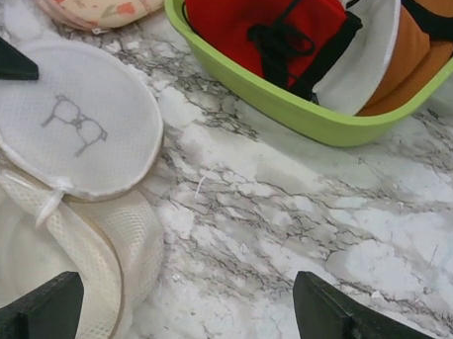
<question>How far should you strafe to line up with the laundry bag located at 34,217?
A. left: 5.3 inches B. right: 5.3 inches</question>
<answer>A.</answer>
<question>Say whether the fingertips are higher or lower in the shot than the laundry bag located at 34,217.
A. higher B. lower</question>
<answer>B.</answer>
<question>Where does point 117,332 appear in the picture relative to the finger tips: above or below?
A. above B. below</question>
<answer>B.</answer>
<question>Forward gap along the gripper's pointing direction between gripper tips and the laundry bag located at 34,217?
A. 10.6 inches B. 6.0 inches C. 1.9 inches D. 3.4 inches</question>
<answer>B.</answer>
